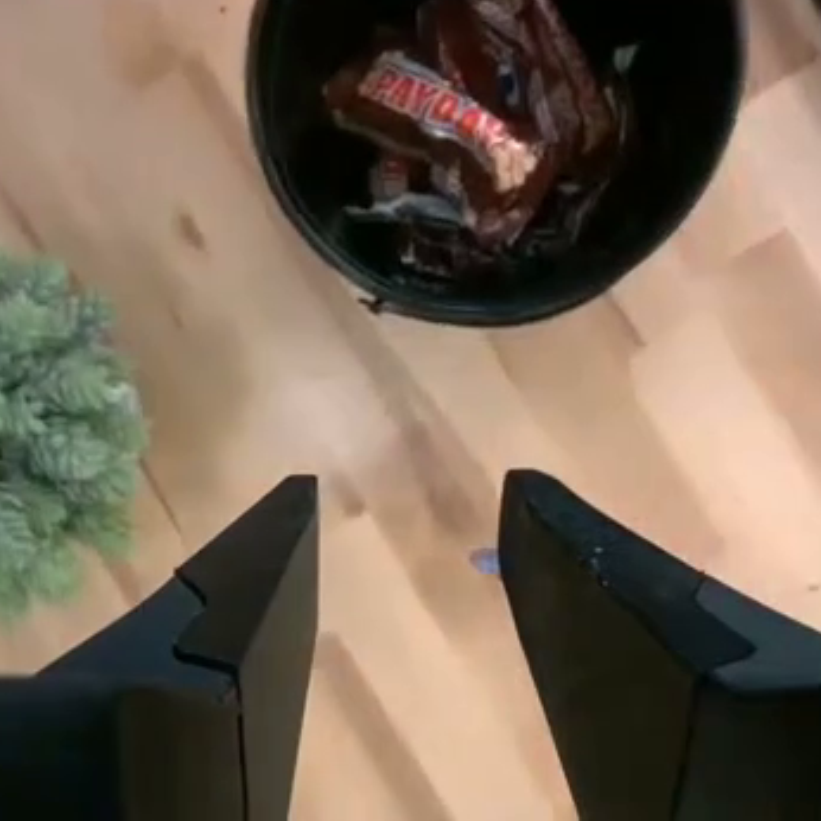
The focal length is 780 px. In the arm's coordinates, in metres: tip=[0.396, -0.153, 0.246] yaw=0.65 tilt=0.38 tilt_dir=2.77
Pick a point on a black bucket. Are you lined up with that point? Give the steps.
Black bucket: pixel (499, 131)
Spot straight below the gripper: (494, 413)
Gap right in the picture ≈ 0.003 m
Gap up in the picture ≈ 0.102 m
Picture right, in the arm's axes = (cos(yaw), sin(yaw)) = (cos(0.65), sin(0.65)) = (0.796, 0.605)
Picture up, in the arm's axes = (-sin(yaw), cos(yaw)) = (-0.605, 0.796)
Move = gap right * picture right + gap up * picture up = 0.003 * (0.796, 0.605) + 0.102 * (-0.605, 0.796) = (-0.059, 0.083) m
Goal = tip + move = (0.396, -0.153) + (-0.059, 0.083) = (0.337, -0.070) m
Length of the move = sqrt((-0.059)^2 + 0.083^2) = 0.102 m
Lined up (within 0.02 m)? 0.102 >= 0.02, so no
